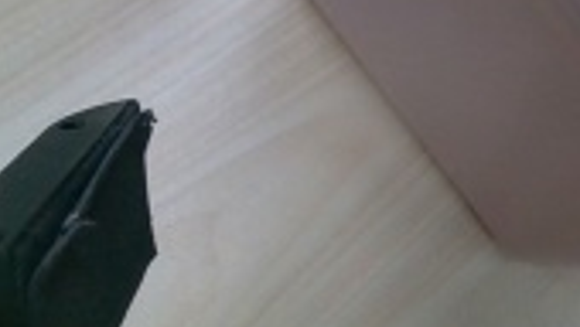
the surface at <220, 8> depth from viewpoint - 25 cm
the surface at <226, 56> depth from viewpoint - 25 cm
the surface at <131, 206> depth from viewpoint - 9 cm
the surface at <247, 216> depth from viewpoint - 24 cm
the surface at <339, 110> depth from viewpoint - 25 cm
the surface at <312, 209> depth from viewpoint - 24 cm
